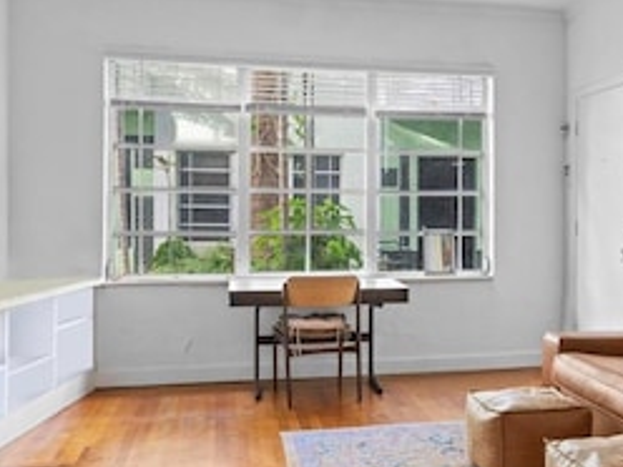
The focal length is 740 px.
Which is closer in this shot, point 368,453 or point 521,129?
point 368,453

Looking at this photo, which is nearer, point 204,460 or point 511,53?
point 204,460

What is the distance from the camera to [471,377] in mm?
5378

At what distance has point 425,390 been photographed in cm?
501

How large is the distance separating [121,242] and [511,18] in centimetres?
340

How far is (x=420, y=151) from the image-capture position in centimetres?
574

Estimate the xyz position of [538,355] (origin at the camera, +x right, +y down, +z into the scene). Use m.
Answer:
(1.83, 0.98, 5.77)

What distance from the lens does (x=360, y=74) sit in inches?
222

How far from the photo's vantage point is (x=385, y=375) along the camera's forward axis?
5510mm

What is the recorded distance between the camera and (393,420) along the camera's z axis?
428cm

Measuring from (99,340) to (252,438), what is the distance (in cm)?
176

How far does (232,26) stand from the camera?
5.46 metres

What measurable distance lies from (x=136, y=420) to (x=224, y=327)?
1.14 m

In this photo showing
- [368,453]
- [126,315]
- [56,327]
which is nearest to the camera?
[368,453]

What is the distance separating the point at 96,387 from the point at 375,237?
7.37 feet

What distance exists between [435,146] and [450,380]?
5.93ft

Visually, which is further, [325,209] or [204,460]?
[325,209]

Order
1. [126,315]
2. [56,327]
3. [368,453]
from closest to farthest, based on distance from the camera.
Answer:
[368,453], [56,327], [126,315]

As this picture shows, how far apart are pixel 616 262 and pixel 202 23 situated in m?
3.39

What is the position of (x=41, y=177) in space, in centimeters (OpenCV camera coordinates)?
(-180, -39, 530)

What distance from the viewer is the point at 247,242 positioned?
5593mm

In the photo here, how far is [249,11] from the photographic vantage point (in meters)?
5.46

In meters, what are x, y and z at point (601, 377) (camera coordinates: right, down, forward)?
(1.39, 0.69, 3.41)
